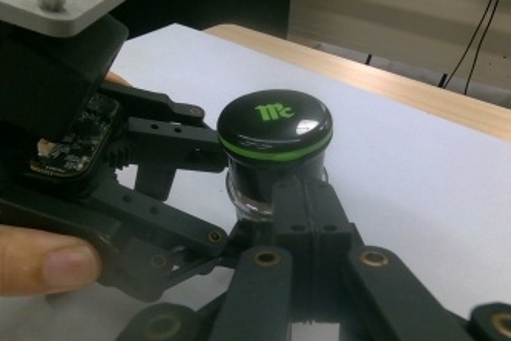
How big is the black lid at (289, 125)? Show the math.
Physical span ≈ 4.0 cm
Endpoints: (218, 125), (332, 125)
Apparent span = 332 − 218 = 114 px
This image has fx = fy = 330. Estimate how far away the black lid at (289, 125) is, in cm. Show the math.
Depth = focal length × physical span ÷ apparent span = 330 × 4.0 ÷ 114 = 11.6 cm
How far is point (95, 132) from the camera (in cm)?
10.2
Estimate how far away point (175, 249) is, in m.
0.098
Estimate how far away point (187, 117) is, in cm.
16.0
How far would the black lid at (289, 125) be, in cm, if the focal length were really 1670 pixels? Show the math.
Depth = focal length × physical span ÷ apparent span = 1670 × 4.0 ÷ 114 = 58.6 cm
